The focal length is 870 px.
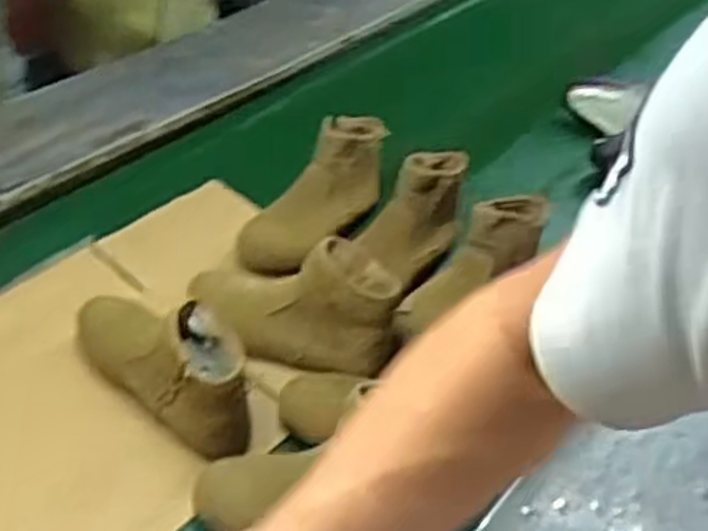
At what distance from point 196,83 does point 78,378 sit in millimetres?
653

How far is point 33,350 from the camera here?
106.0 cm

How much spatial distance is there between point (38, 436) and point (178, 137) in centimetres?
57.5

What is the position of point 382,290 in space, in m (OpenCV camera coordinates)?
(0.033, 0.028, 1.027)

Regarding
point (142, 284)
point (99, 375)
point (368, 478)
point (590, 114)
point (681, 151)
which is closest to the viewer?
point (681, 151)

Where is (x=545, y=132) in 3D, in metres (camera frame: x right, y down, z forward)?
(0.320, -0.224, 1.466)

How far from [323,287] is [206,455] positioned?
0.229m

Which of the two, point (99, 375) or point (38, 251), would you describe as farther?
point (38, 251)

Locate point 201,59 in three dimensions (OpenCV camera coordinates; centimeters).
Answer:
(-27.4, -37.1, 153.5)

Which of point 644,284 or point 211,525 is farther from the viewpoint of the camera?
point 211,525

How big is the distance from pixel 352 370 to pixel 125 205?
1.626ft

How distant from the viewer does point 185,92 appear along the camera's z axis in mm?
1506

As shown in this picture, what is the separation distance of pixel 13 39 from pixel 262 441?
69.15 inches

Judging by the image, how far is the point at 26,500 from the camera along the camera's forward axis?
963 mm

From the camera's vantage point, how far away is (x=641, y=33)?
2099 mm

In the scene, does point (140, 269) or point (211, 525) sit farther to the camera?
point (140, 269)

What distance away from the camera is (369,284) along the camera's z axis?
1.028m

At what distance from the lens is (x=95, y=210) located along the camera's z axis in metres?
1.320

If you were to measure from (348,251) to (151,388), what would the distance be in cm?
27.5

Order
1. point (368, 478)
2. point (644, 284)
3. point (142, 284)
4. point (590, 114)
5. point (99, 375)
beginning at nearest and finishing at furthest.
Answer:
point (644, 284), point (368, 478), point (99, 375), point (142, 284), point (590, 114)

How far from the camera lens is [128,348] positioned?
1.001 metres

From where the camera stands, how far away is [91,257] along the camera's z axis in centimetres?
117.4

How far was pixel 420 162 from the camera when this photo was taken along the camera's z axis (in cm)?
116.3
